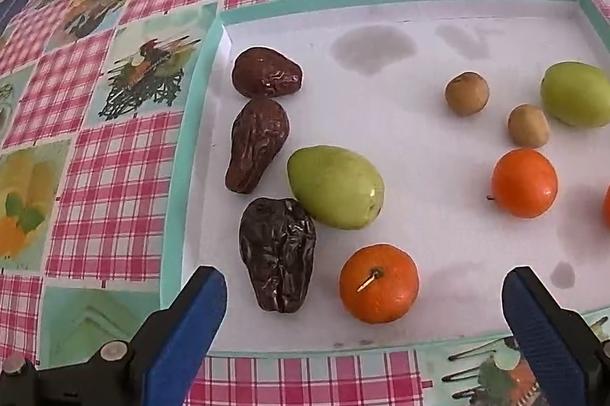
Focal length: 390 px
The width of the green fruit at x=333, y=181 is 46 mm.
